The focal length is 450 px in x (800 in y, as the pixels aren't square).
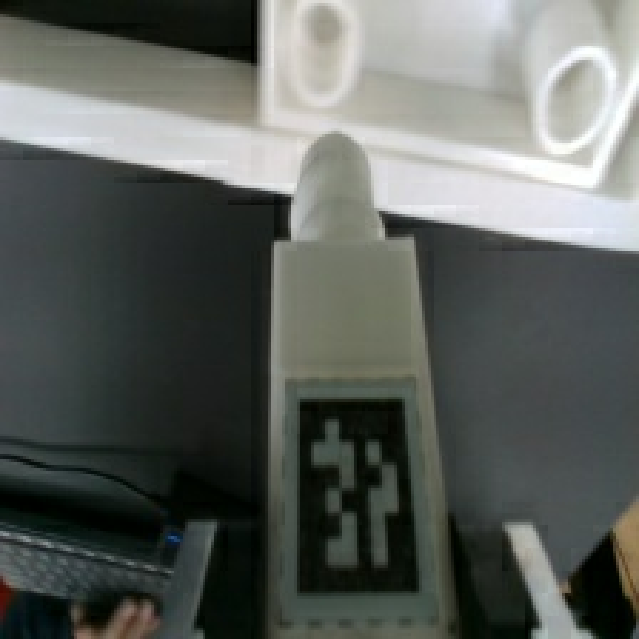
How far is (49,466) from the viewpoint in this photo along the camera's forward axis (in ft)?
1.465

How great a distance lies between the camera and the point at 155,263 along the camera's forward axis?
310mm

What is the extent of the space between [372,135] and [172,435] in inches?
10.74

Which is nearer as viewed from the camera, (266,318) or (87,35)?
(87,35)

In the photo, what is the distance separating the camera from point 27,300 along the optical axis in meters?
0.335

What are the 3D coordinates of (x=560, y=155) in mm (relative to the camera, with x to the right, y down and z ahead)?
(116, -44, 222)

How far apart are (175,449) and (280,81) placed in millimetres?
272

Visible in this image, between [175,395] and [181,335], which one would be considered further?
[175,395]

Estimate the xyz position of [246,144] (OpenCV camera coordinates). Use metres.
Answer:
(-0.038, -0.047, 0.222)

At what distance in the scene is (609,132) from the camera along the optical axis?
0.214m

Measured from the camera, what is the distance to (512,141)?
222 mm

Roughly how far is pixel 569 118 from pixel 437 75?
0.063 meters

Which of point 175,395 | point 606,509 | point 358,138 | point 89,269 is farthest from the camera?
point 606,509

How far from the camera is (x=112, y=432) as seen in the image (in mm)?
412

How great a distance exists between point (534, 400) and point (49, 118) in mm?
342

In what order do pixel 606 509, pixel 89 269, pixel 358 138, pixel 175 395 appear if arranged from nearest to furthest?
pixel 358 138, pixel 89 269, pixel 175 395, pixel 606 509

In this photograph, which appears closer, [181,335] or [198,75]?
[198,75]

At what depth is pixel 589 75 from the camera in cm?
21.1

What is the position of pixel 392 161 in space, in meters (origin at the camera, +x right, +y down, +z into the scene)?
(0.034, -0.043, 0.223)

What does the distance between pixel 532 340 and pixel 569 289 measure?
35 millimetres

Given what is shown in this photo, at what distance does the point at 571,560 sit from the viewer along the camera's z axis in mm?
482

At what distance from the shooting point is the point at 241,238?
29.4 centimetres

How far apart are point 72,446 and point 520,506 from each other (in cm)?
42.8
